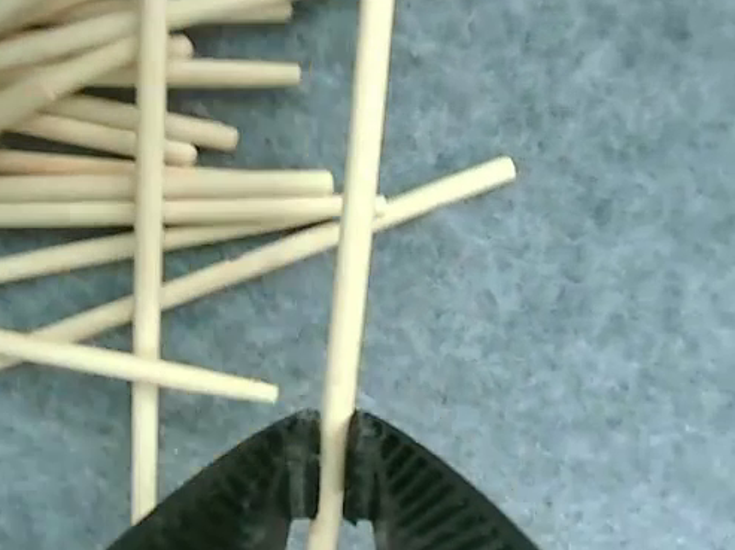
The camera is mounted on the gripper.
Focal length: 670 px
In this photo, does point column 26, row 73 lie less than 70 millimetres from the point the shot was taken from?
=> No.
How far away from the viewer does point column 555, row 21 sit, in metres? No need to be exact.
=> Around 0.15 metres.
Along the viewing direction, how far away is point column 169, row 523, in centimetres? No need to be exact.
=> Around 9 centimetres.
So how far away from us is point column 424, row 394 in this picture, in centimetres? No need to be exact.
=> Around 16 centimetres.
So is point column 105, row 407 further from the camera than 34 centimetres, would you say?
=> No.
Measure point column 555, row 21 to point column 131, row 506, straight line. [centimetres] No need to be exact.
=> Around 15 centimetres.
